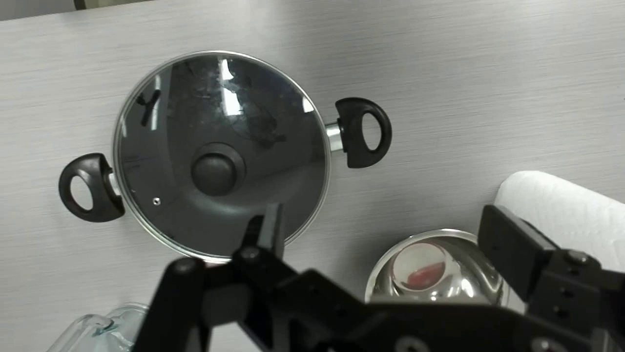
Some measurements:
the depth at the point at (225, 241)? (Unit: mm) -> Maybe 432 millimetres.
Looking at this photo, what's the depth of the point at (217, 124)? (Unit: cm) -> 38.3 centimetres from the camera.
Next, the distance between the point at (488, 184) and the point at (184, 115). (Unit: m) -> Estimated: 0.429 metres.
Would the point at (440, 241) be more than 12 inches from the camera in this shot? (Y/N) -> Y
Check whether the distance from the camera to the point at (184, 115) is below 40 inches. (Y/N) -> Y
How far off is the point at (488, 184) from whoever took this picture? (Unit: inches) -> Around 20.8 inches.
